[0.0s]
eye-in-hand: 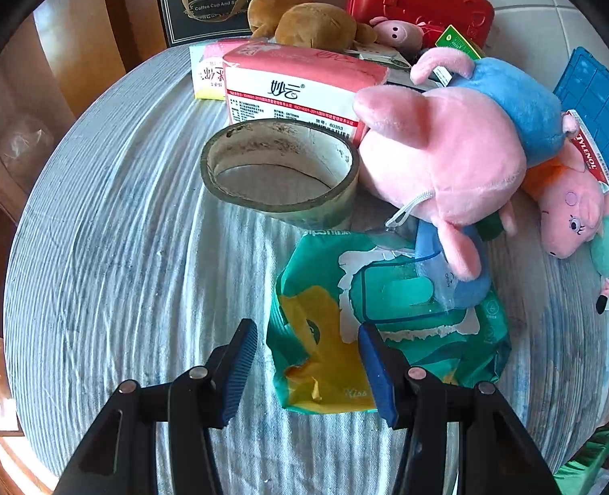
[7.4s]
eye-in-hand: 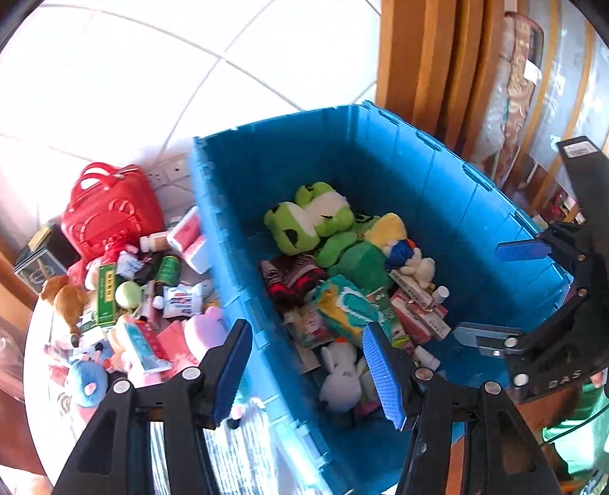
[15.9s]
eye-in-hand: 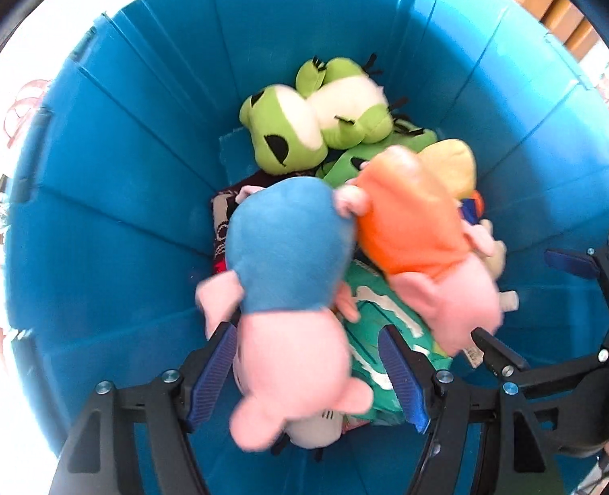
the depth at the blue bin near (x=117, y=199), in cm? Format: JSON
{"estimate_cm": 12.7}

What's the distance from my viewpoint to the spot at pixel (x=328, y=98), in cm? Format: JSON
{"estimate_cm": 28.7}

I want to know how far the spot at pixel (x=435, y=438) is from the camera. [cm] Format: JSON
{"estimate_cm": 4.5}

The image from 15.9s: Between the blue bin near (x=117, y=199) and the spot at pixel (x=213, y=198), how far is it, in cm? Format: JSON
{"estimate_cm": 15.2}

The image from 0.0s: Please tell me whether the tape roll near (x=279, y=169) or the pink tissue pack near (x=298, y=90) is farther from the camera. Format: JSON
{"estimate": "tape roll"}

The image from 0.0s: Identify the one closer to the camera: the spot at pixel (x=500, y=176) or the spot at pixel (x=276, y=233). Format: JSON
{"estimate": "spot at pixel (x=500, y=176)"}

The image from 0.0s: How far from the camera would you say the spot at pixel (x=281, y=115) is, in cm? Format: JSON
{"estimate_cm": 15.7}

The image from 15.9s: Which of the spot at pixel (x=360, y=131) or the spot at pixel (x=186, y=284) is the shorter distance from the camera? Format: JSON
{"estimate": "spot at pixel (x=186, y=284)"}

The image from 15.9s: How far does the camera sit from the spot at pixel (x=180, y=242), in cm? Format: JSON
{"estimate_cm": 19.4}

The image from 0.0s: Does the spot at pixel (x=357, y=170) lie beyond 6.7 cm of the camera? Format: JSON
{"estimate": true}

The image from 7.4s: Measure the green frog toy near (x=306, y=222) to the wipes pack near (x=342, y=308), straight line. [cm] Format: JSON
{"estimate_cm": 23.6}

